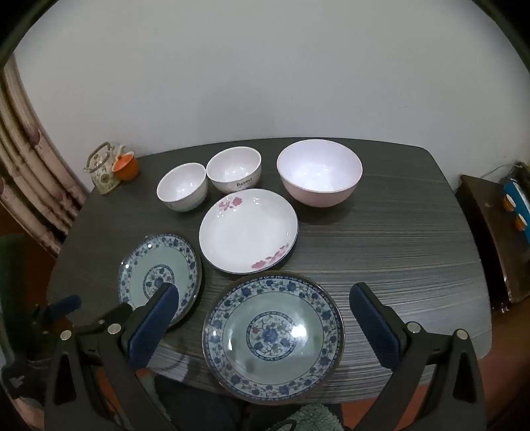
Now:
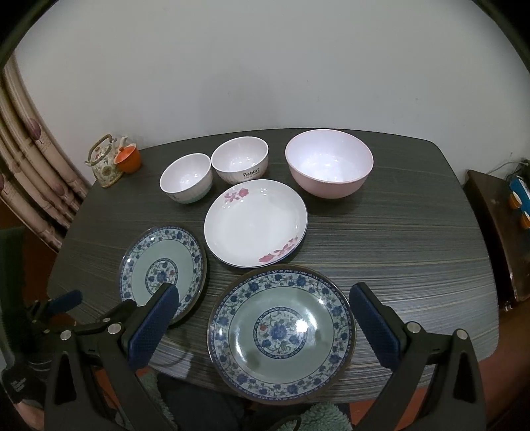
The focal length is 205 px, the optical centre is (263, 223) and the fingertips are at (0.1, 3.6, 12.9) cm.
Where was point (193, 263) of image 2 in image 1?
[189, 270]
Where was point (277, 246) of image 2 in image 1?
[269, 253]
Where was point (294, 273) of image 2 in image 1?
[284, 278]
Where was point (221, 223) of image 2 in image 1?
[216, 231]
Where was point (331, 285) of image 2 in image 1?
[320, 290]
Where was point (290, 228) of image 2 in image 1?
[281, 235]
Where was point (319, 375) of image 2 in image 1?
[309, 376]
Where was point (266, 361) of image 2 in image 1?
[258, 363]
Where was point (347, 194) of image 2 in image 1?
[337, 202]
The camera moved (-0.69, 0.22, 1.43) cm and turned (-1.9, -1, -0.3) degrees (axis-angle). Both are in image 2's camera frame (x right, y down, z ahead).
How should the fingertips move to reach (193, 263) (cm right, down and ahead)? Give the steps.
Same point in image 1: (189, 270)
Lens distortion: small
With the camera's turn undone = (189, 270) rotated by (1.9, 1, 0.3) degrees = (193, 262)
Parallax in y = 262 - 263 = -1 px, too small to triangulate
Depth ≈ 30.8 cm
Right of the camera ≈ -11.1 cm
Down from the camera ≈ 6.4 cm
Offset = (right, down, depth) - fingertips = (-11.1, 6.4, 30.8) - (0.1, 3.6, 12.9) = (-11.2, 2.8, 17.9) cm
If I closed now, would that point be between the fingertips? no
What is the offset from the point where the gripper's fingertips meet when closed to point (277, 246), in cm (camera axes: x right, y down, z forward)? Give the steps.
Same point in image 1: (269, 253)
Lens distortion: small
With the camera's turn undone = (269, 253) rotated by (1.9, 1, 0.3) degrees = (272, 246)
Parallax in x = 272 - 277 = -5 px, too small to triangulate
Depth ≈ 30.7 cm
Right of the camera = (x - centre x) · depth / focal length = (277 - 263) · 30.7 / 205 = 2.1 cm
Down from the camera = (y - centre y) · depth / focal length = (246 - 223) · 30.7 / 205 = 3.4 cm
Offset = (right, down, depth) - fingertips = (2.1, 3.4, 30.7) - (0.1, 3.6, 12.9) = (2.0, -0.2, 17.8) cm
If I closed now, would that point be between the fingertips? no
